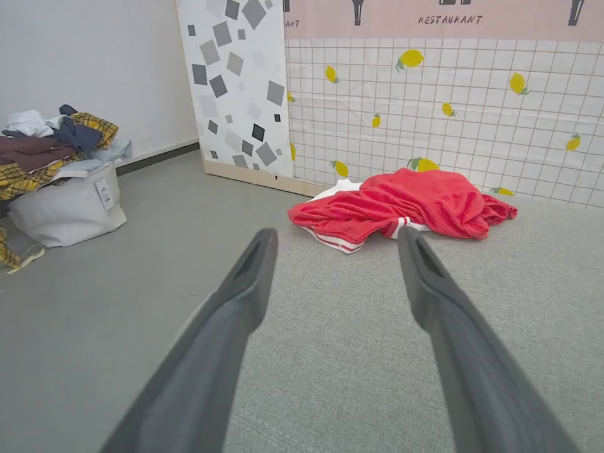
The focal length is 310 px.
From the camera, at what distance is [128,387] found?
65.4cm

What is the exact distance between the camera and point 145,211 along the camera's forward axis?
1348 mm

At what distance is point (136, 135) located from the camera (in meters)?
1.684

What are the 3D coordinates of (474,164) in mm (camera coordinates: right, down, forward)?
(551, -200, 934)

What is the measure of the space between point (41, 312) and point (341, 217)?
36.66 inches

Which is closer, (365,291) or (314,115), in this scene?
(365,291)

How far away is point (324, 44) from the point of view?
3.289 ft

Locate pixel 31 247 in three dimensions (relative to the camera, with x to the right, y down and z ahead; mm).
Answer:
(-977, 76, 1139)

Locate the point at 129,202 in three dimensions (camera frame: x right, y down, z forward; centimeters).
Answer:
(-78.3, -11.2, 143.5)

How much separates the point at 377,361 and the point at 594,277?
256mm

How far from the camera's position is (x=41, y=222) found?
1.068 m

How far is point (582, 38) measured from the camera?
0.668 m

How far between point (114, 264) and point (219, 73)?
842 millimetres

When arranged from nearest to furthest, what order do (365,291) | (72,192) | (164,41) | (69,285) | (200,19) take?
(365,291) < (69,285) < (72,192) < (200,19) < (164,41)

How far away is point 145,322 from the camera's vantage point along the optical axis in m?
0.815

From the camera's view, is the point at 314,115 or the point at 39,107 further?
the point at 39,107

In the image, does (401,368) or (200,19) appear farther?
(200,19)

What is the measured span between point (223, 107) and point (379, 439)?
137.7 cm

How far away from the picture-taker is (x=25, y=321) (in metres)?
0.844

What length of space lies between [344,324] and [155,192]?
4.729ft

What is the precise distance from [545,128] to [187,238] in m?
1.198

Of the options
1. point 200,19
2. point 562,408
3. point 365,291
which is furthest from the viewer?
point 200,19

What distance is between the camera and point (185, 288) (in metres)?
0.914
